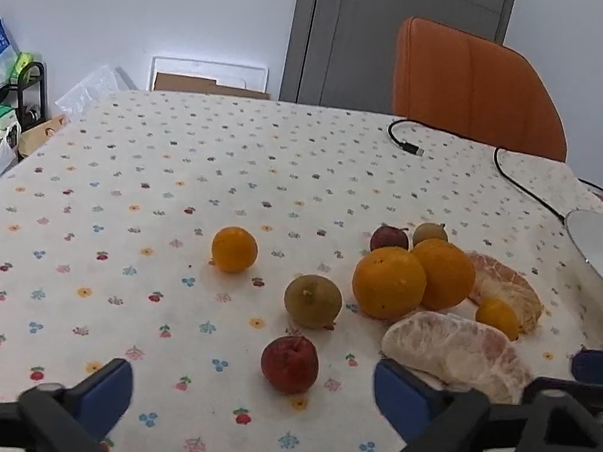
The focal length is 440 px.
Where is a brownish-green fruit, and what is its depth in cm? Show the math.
Location: (312, 301)
Opposite edges: (284, 302), (342, 302)
Span in the image = 342 - 284 = 58 px
Actual span ≈ 2.9 cm
Distance = focal length × actual span / span in the image = 440 × 2.9 / 58 = 22.0 cm
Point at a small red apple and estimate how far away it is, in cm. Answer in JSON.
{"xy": [288, 364], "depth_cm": 17.7}
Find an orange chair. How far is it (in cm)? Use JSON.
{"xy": [472, 85], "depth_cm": 69.5}
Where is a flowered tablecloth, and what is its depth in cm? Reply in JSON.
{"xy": [142, 197], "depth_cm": 29.8}
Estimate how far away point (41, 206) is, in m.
0.270
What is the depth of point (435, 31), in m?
0.620
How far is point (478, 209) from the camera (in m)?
0.368
